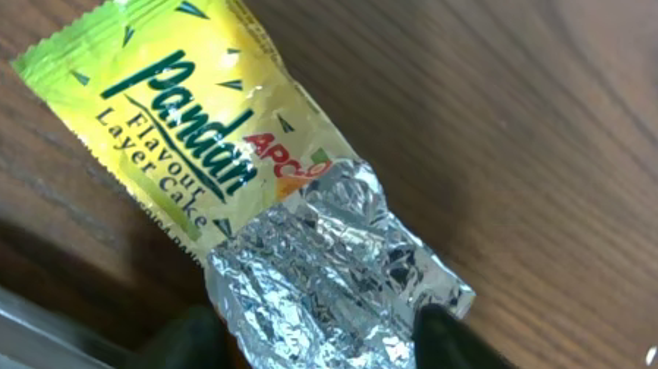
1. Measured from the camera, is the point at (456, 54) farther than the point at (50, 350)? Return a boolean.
true
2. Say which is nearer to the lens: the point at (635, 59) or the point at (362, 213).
point at (362, 213)
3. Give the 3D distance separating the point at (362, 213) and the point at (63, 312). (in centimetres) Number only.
7.6
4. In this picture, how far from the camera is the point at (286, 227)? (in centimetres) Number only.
9.2
